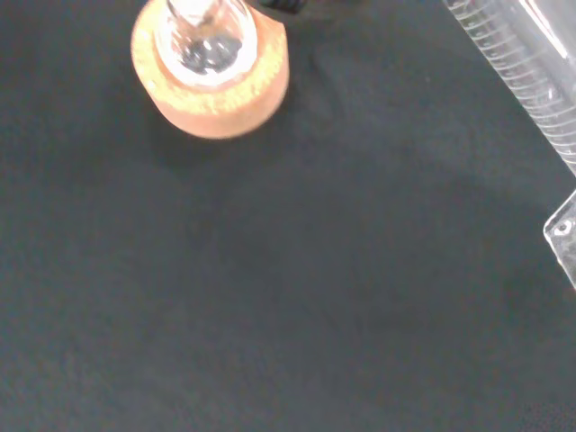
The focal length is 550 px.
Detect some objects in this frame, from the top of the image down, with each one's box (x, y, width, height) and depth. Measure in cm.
round cork stand: [131, 0, 158, 139], 27.9 cm
clear glass flask: [155, 0, 102, 91], 26.8 cm

